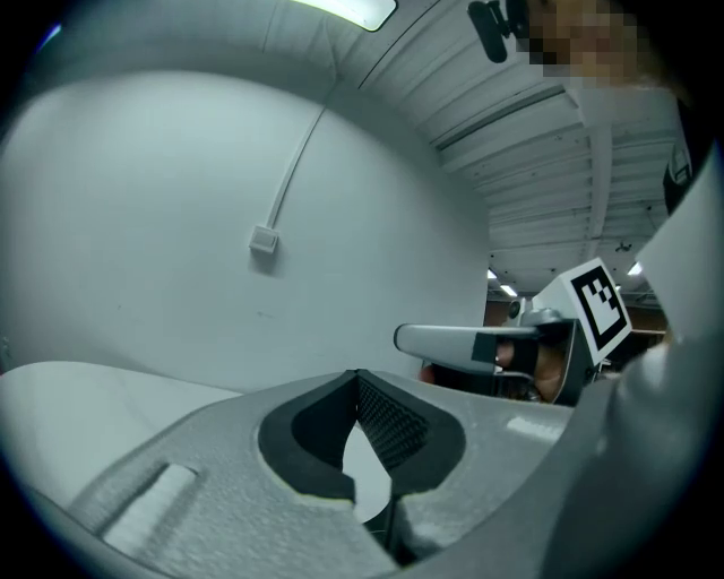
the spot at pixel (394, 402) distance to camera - 71 mm
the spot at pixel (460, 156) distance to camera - 1077 mm
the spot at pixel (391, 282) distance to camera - 904 mm
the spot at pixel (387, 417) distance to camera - 74 mm
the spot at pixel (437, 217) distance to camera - 1137 mm
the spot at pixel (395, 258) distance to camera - 918 mm
